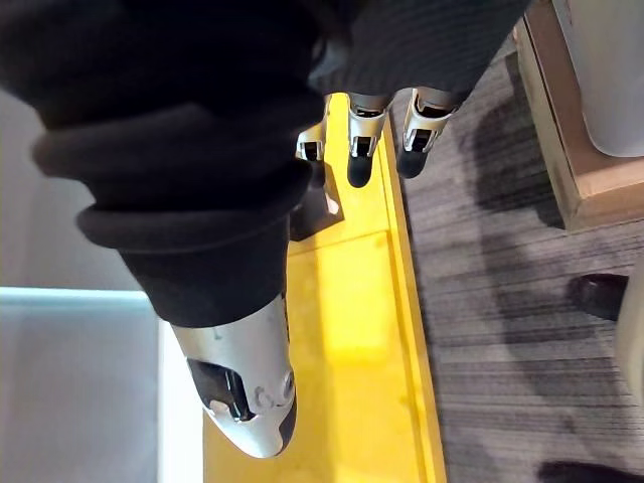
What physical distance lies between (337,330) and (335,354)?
37 millimetres

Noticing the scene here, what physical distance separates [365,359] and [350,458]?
0.140 metres

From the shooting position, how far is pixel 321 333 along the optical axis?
0.483m

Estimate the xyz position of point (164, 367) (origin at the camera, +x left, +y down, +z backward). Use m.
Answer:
(0.429, 0.334, -0.862)

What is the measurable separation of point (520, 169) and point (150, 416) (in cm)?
104.1

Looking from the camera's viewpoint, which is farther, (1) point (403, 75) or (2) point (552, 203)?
(2) point (552, 203)

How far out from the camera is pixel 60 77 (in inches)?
1.67

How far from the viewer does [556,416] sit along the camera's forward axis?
0.475 metres

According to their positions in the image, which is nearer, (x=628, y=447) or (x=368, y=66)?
(x=368, y=66)

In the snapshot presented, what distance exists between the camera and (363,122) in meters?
0.139

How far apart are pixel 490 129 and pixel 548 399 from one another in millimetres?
491

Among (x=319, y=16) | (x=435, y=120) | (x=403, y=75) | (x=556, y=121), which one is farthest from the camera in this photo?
(x=556, y=121)

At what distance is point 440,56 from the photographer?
0.068 meters

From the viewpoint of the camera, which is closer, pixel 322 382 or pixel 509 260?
pixel 322 382

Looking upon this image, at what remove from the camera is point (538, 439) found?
48.2 cm

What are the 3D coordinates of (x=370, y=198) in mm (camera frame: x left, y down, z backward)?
(-89, -83, -477)

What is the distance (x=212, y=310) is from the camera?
66 mm

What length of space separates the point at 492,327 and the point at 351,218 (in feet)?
1.072

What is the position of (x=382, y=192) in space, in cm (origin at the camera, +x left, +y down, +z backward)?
(-10.6, -9.0, -46.8)

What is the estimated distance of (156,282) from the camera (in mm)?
64

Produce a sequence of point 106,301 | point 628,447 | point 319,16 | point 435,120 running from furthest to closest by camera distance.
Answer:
point 106,301 → point 628,447 → point 435,120 → point 319,16

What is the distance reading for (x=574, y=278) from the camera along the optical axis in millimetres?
490

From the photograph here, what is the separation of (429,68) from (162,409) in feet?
3.290
